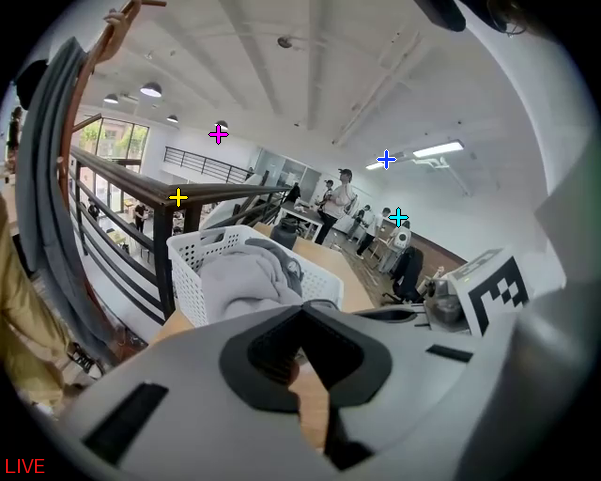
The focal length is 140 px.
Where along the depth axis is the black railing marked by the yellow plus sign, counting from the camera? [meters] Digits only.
0.35
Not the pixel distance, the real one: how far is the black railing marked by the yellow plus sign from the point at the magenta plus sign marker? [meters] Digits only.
6.75
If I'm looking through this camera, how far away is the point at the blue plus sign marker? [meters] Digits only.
3.11
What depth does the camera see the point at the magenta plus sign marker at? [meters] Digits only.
4.66
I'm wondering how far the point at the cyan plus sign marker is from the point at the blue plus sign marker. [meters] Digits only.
1.99
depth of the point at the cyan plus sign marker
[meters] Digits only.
4.12
